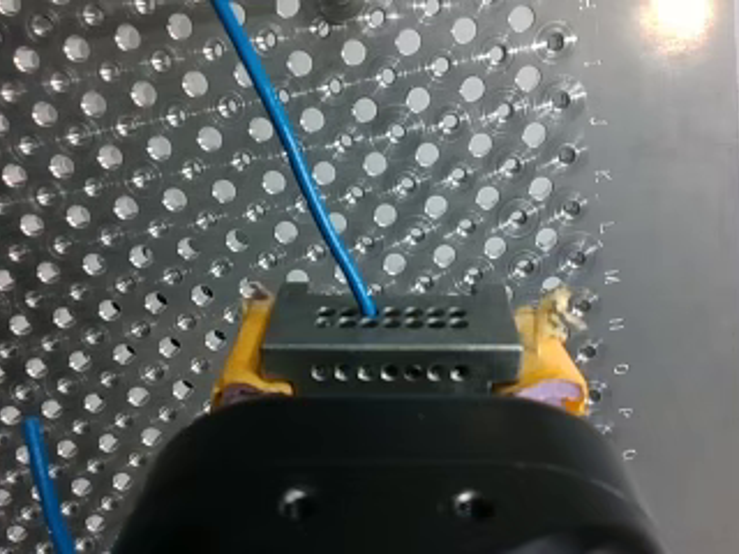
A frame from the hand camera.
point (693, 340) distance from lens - 30.3 cm
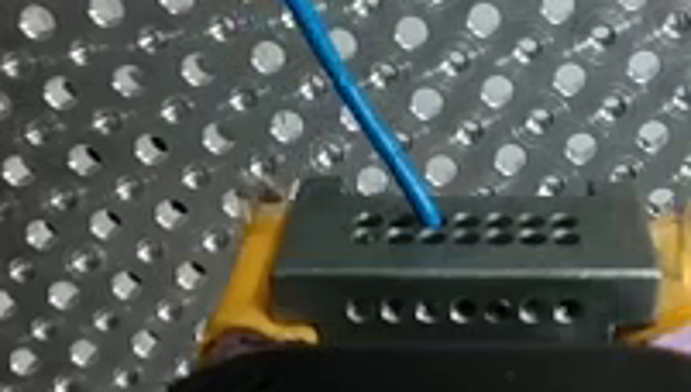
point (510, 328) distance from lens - 11.5 cm
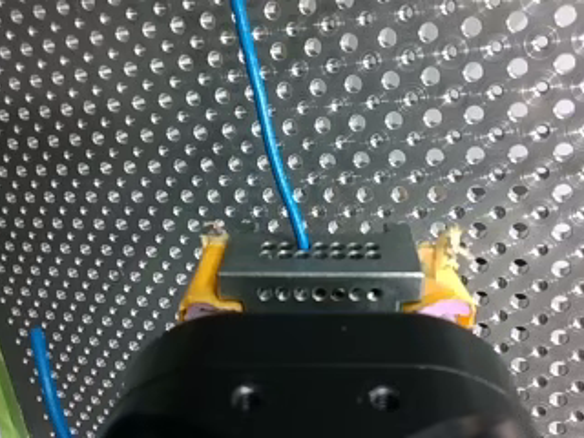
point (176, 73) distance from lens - 33.0 cm
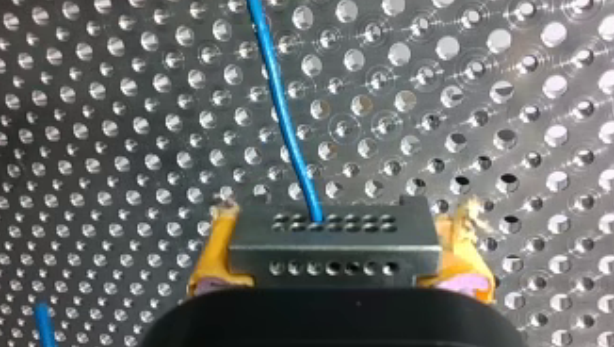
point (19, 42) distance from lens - 31.1 cm
